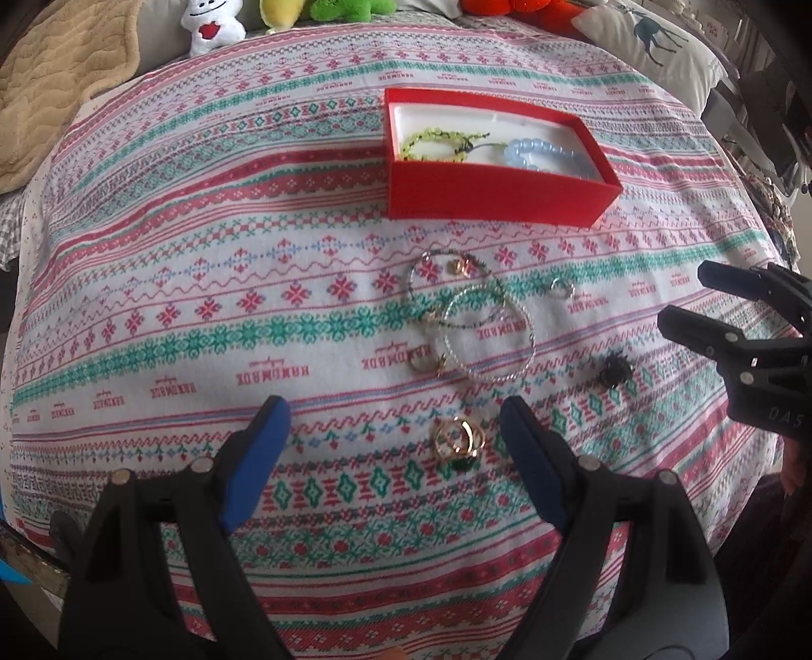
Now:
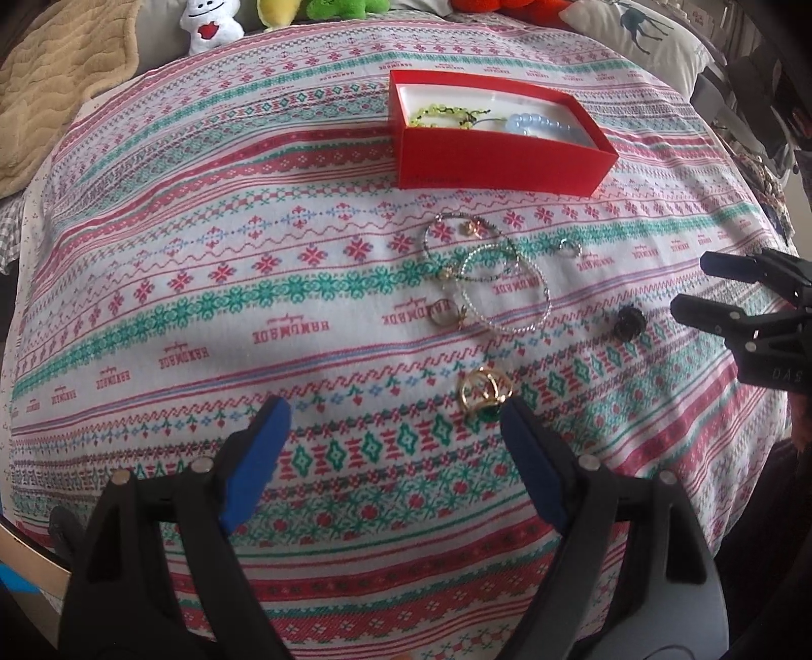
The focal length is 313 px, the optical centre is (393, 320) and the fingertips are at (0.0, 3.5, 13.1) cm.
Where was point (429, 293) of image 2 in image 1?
[411, 337]
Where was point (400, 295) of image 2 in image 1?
[381, 338]
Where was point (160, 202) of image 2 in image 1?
[150, 223]
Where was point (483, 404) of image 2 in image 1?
[453, 457]
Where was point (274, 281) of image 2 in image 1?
[257, 321]
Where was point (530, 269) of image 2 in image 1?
[518, 312]
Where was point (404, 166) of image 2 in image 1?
[394, 198]
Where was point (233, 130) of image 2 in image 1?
[224, 148]
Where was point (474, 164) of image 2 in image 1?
[467, 196]
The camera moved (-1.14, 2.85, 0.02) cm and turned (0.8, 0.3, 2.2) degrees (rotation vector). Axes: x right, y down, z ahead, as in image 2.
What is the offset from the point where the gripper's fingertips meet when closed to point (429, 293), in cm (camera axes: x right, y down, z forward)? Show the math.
Match in image 1: (411, 337)
Lens distortion: small
With the camera's turn undone = (411, 337) rotated by (-0.8, -0.3, -2.2) degrees = (410, 341)
Disparity in y = 341 − 293 = 48 px
Pixels from centre = 341 − 320 = 21 px
Depth = (focal length × move down − pixels from centre × move ahead) ÷ disparity = (313 × 2.85 − 21 × 0.02) ÷ 48 = (892.05 − 0.42) ÷ 48 = 891.63 ÷ 48 = 18.6 cm
Right of the camera = (x − centre x) × depth ÷ focal length = (429 − 393) × 18.6 ÷ 313 = 2.1 cm
Down from the camera = (y − centre y) × depth ÷ focal length = (293 − 320) × 18.6 ÷ 313 = -1.6 cm
Offset = (right, down, depth) − fingertips = (2.1, -1.6, 18.6) − (0.0, 3.5, 13.1) = (2.1, -5.1, 5.5) cm
If I closed now, would that point be between the fingertips? no
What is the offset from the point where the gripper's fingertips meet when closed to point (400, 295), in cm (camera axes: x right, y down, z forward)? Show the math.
Match in image 1: (381, 338)
Lens distortion: small
With the camera's turn undone = (381, 338) rotated by (-0.8, -0.3, -2.2) degrees = (380, 343)
Disparity in y = 343 − 295 = 48 px
Pixels from centre = 343 − 320 = 23 px
Depth = (focal length × move down − pixels from centre × move ahead) ÷ disparity = (313 × 2.85 − 23 × 0.02) ÷ 48 = (892.05 − 0.46) ÷ 48 = 891.59 ÷ 48 = 18.6 cm
Right of the camera = (x − centre x) × depth ÷ focal length = (400 − 393) × 18.6 ÷ 313 = 0.4 cm
Down from the camera = (y − centre y) × depth ÷ focal length = (295 − 320) × 18.6 ÷ 313 = -1.5 cm
Offset = (right, down, depth) − fingertips = (0.4, -1.5, 18.6) − (0.0, 3.5, 13.1) = (0.4, -5.0, 5.5) cm
If I closed now, would that point be between the fingertips? no
